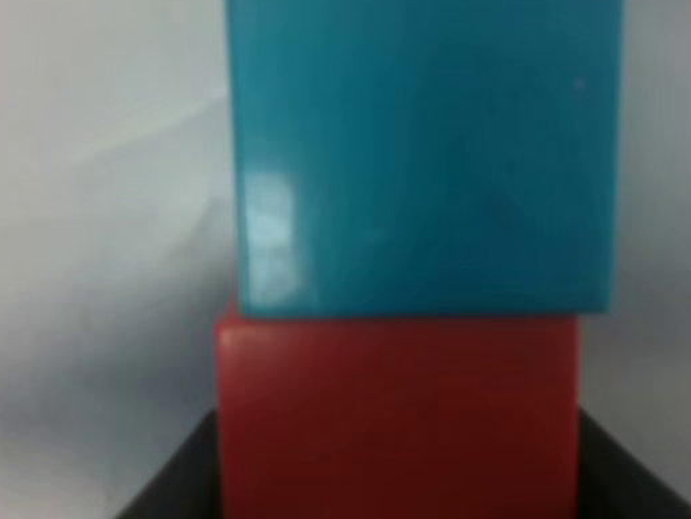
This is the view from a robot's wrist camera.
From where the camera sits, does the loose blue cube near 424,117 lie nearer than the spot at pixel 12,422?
Yes.
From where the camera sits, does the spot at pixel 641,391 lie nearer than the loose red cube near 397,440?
No.
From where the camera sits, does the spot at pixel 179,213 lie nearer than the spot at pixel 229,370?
No.
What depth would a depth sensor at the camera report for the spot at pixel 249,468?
It's roughly 9.5 cm from the lens.
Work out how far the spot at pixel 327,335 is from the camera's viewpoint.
Somewhere near 9.1 cm.
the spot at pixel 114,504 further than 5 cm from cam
Yes.
